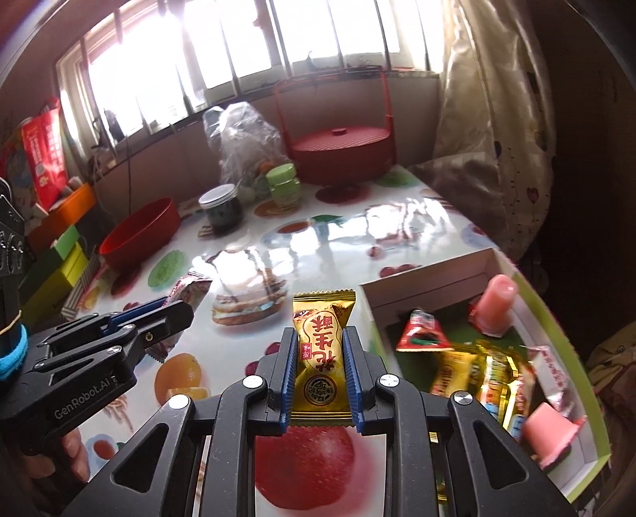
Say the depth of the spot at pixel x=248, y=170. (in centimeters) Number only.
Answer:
44.2
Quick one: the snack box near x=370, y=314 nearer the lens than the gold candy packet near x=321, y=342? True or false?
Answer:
false
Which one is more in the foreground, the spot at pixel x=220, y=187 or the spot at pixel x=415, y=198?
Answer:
spot at pixel x=415, y=198
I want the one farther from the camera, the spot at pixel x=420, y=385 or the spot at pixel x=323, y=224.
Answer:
spot at pixel x=323, y=224
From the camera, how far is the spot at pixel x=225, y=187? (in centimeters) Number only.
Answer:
39.8
